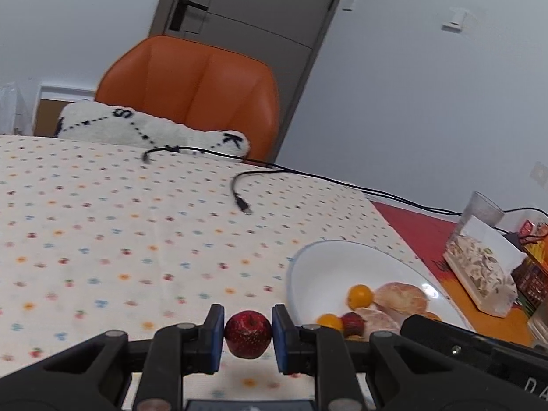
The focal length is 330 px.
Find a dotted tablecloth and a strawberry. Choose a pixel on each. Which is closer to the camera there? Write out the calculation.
Dotted tablecloth: at (34, 227), depth ≈ 24.4 cm
Strawberry: at (248, 333), depth ≈ 14.2 cm
Comparison: 14.2 < 24.4
Closer: strawberry
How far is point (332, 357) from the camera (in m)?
0.08
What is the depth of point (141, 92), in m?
0.75
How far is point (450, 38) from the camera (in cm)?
82.8
